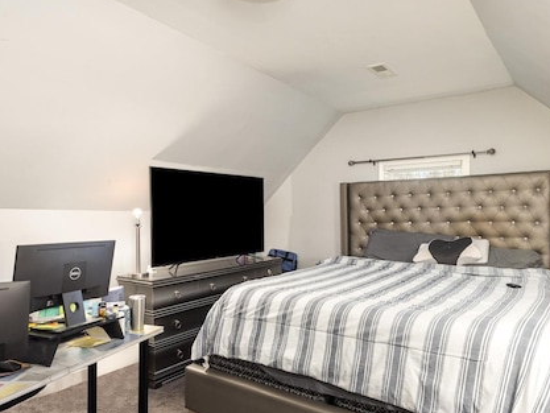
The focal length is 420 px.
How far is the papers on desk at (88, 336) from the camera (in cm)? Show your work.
Endpoints: (68, 345), (106, 333)
Actual size ~ 19.6 cm
Apparent size = sqrt((106 - 68)**2 + (345 - 333)**2) = 40 px
Distance = focal length * actual size / apparent size = 420 * 19.6 / 40 = 205.8 cm
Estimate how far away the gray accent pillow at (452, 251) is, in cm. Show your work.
Endpoints: (427, 246), (472, 243)
Actual size ~ 38.0 cm
Apparent size = sqrt((472 - 427)**2 + (246 - 243)**2) = 45 px
Distance = focal length * actual size / apparent size = 420 * 38.0 / 45 = 354.7 cm
